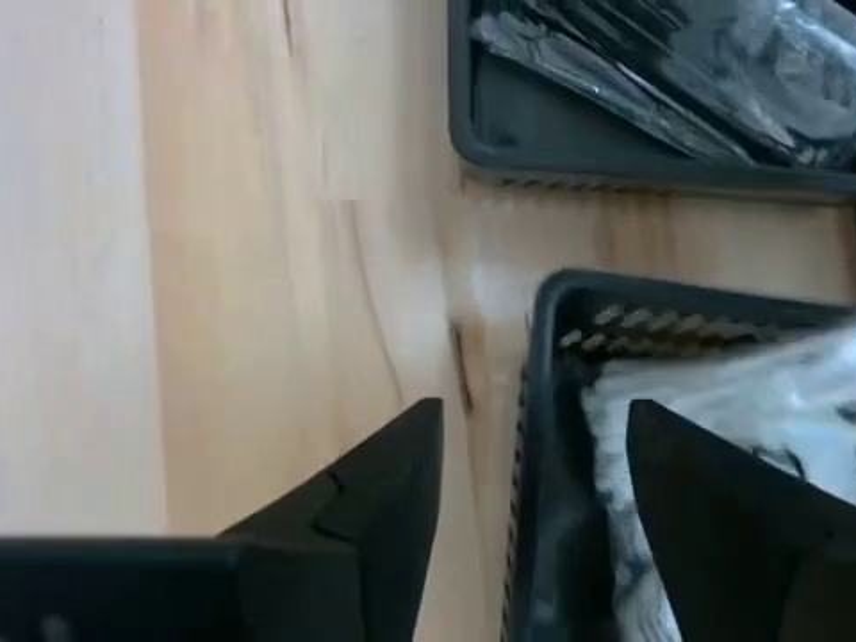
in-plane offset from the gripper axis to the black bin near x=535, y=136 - right 6 mm; up 47 mm
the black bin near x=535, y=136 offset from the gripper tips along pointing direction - 87 mm
